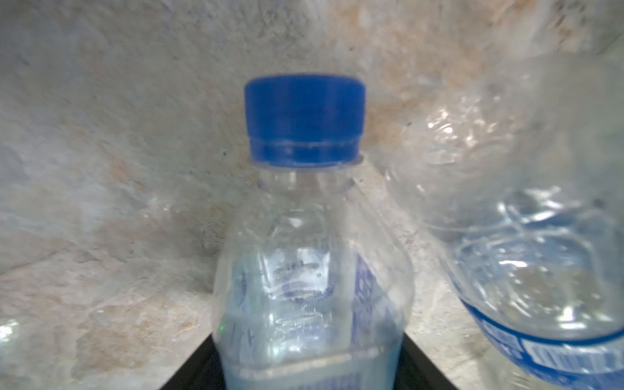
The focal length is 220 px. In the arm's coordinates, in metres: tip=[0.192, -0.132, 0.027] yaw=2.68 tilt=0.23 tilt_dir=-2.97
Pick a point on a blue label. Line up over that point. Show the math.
Blue label: pixel (553, 360)
Spot straight below the gripper: (296, 288)
Offset right in the picture ≈ 0.083 m
Offset up in the picture ≈ 0.004 m
Picture right, in the arm's axes = (cos(yaw), sin(yaw)) = (cos(2.68), sin(2.68)) = (-0.895, 0.445)
Picture up, in the arm's axes = (-sin(yaw), cos(yaw)) = (-0.445, -0.895)
Move = offset right × picture right + offset up × picture up = 0.083 × (-0.895, 0.445) + 0.004 × (-0.445, -0.895) = (-0.076, 0.033) m
New position = tip + move = (0.192, -0.132) + (-0.076, 0.033) = (0.116, -0.099) m
Length of the move = √((-0.076)² + 0.033²) = 0.083 m
Already lined up (within 0.02 m)? 0.083 ≥ 0.02, so no
